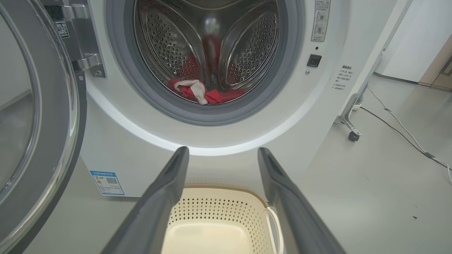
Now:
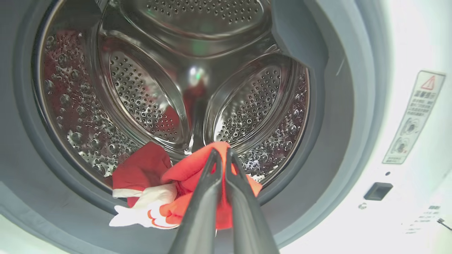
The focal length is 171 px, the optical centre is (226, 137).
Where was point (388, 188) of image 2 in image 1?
[319, 58]
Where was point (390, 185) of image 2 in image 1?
[320, 56]
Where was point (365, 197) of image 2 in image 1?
[307, 65]
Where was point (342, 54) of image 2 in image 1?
out of view
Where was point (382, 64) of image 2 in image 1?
out of view
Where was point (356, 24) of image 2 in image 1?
out of view
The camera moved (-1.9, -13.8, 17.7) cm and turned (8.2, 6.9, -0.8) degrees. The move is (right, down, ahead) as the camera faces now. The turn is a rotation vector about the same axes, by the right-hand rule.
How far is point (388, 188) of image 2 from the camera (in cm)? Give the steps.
Same point in image 1: (319, 58)
Lens distortion: too large to triangulate
Estimated depth: about 14.7 cm
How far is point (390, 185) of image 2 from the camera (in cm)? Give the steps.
Same point in image 1: (320, 56)
Lens distortion: too large to triangulate
Estimated depth: about 14.6 cm
